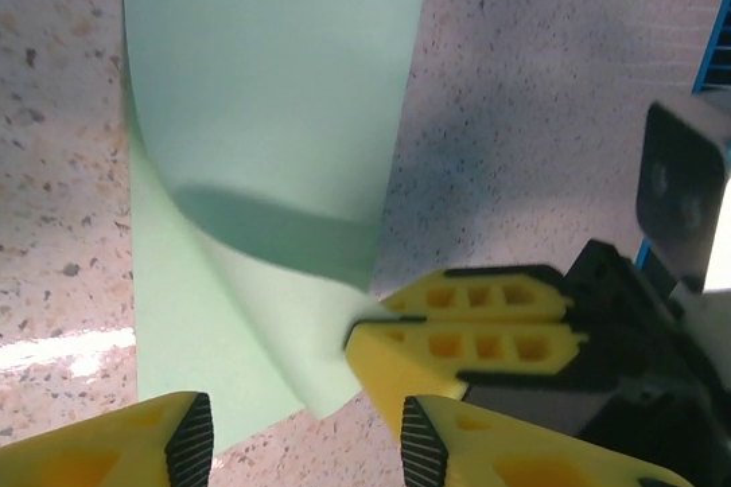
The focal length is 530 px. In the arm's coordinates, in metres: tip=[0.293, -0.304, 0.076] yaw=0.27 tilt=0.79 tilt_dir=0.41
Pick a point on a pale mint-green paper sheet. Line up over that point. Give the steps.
Pale mint-green paper sheet: at (271, 14)
Going straight down, the gripper lands at: (132, 291)
Error right in the picture ~ 0.049 m
Error up in the picture ~ 0.067 m
Picture right, in the arm's axes = (cos(yaw), sin(yaw)) = (cos(0.27), sin(0.27)) = (0.964, 0.267)
Picture up, in the arm's axes = (-sin(yaw), cos(yaw)) = (-0.267, 0.964)
Move = error right * picture right + error up * picture up = 0.049 * (0.964, 0.267) + 0.067 * (-0.267, 0.964) = (0.029, 0.078) m
New position = tip + move = (0.293, -0.304) + (0.029, 0.078) = (0.322, -0.226) m
Distance to move = sqrt(0.029**2 + 0.078**2) = 0.083 m
Lined up before the move (within 0.02 m)? 0.083 >= 0.02, so no
